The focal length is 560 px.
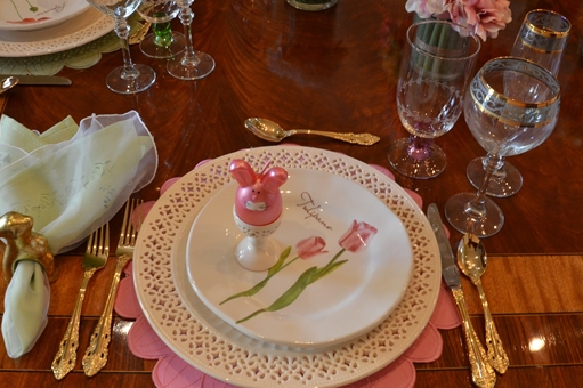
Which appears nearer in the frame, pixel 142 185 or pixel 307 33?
pixel 142 185

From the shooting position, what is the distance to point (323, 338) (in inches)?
21.0

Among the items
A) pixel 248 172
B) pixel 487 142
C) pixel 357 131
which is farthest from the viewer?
pixel 357 131

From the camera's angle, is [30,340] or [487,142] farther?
[487,142]

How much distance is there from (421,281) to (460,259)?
7 centimetres

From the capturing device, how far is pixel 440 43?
2.79 feet

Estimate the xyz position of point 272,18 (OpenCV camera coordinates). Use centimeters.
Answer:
(-4, -32, 103)

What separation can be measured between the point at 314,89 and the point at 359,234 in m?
0.33

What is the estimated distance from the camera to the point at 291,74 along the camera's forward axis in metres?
0.92

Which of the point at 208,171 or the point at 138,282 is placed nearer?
the point at 138,282

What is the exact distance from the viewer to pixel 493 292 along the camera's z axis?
2.04 ft

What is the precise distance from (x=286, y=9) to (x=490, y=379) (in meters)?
0.77

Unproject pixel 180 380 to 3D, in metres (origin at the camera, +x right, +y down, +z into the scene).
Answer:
(-0.10, 0.18, 0.54)

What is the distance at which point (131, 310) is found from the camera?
59 centimetres

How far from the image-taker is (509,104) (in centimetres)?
59

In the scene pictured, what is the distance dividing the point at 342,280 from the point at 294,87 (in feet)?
1.30

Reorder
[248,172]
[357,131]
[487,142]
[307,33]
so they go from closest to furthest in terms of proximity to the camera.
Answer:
[248,172], [487,142], [357,131], [307,33]

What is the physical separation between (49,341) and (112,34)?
578mm

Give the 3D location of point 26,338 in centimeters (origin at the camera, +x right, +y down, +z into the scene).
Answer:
(-25, 14, 55)

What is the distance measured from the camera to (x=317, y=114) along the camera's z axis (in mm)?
840

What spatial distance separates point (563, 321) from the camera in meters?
0.60

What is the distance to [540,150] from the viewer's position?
0.81 m

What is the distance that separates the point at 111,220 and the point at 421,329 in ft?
1.25
